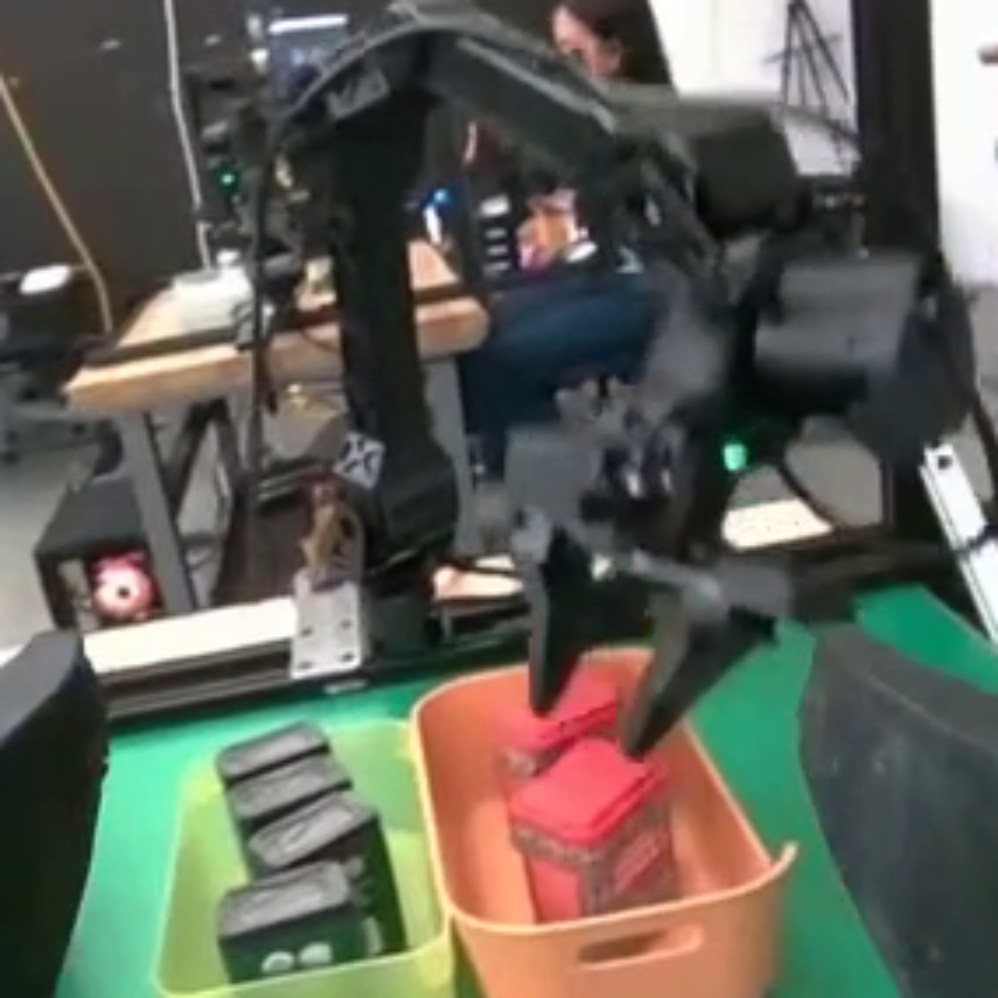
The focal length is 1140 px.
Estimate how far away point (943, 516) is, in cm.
76.2
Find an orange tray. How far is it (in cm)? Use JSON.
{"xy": [660, 971], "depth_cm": 44.9}
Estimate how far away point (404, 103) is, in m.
0.601
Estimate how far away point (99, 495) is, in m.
2.651
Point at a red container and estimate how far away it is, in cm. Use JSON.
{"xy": [590, 814], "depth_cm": 51.3}
